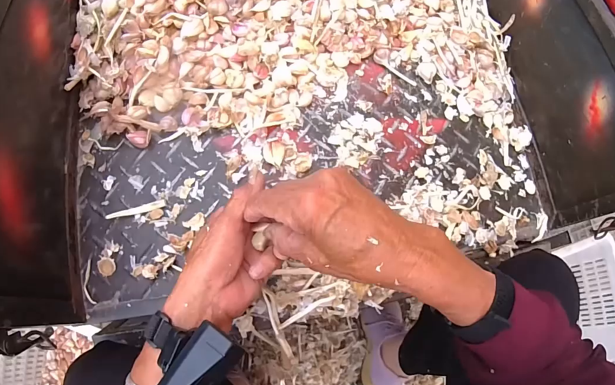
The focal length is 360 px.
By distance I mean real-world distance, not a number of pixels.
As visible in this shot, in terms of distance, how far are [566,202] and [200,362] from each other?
1.664 ft

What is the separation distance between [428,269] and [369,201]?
6.2 cm

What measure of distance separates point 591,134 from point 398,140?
273mm

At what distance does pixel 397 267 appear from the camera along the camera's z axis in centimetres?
23.3

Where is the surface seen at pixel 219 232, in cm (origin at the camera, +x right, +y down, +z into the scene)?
(-7.0, 3.1, 28.1)

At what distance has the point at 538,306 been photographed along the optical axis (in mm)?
236

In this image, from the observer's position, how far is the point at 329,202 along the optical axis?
232 mm

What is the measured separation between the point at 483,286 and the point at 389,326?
0.475 m

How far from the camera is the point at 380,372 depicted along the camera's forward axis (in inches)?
24.88

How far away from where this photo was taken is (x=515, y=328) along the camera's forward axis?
221 millimetres

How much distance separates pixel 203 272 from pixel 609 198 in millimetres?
481

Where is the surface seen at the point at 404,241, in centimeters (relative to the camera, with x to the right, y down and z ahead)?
(6.5, 3.2, 23.8)

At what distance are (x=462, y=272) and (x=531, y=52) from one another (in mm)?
419

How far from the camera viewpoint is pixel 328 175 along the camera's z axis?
241mm

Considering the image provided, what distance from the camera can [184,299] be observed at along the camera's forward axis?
26.2cm

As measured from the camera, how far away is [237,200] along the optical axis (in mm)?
299

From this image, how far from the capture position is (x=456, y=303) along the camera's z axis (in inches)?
9.17

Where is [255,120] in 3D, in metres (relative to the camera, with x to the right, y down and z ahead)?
(-0.065, -0.091, 0.446)

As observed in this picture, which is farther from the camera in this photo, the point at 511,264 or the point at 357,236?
the point at 511,264
